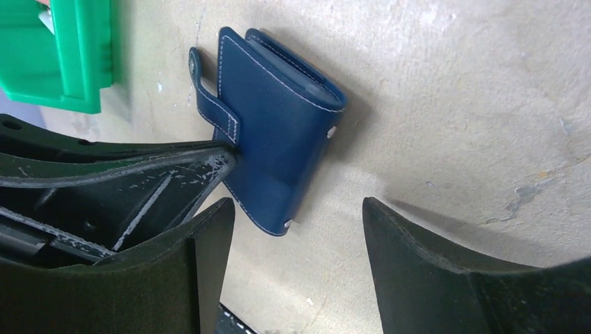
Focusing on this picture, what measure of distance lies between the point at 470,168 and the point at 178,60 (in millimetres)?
207

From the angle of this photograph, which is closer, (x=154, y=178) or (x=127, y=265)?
(x=127, y=265)

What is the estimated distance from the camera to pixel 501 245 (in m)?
0.128

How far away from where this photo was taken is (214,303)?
0.116 metres

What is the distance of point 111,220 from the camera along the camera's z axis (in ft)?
0.521

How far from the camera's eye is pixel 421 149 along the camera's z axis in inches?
5.33

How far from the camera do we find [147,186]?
0.525 ft

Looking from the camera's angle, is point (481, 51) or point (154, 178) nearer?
point (481, 51)

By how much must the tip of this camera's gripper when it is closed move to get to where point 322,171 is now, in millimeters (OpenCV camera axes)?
(14, -16, 26)

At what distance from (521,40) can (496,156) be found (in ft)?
0.137

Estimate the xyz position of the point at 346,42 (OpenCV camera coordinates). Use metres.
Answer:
(0.021, -0.060, 0.139)

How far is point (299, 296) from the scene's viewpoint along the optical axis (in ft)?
0.769

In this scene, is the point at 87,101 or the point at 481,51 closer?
the point at 481,51

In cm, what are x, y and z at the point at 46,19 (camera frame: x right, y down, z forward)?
(-27.2, -16.4, 32.0)

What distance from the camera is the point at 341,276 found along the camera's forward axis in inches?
7.75

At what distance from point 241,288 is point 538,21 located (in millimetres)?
284

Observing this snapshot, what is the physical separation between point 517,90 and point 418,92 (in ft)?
0.114

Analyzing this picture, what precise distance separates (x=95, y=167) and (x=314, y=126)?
10.9 centimetres

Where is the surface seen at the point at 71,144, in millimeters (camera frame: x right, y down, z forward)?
(-125, -15, 162)

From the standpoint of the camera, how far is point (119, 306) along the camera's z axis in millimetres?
57

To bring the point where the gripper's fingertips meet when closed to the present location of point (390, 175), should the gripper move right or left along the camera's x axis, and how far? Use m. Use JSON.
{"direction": "right", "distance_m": 0.046}

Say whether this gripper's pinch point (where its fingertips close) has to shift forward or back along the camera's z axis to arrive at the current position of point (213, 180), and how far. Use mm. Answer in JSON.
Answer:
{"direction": "forward", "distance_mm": 25}

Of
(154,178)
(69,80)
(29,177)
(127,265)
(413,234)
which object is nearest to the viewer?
(127,265)

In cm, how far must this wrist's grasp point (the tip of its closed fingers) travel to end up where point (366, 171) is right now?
3.9

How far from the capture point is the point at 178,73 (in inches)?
9.01

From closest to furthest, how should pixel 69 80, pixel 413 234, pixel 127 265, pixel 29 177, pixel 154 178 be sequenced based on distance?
pixel 127 265, pixel 413 234, pixel 29 177, pixel 154 178, pixel 69 80

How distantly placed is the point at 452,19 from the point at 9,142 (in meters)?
0.207
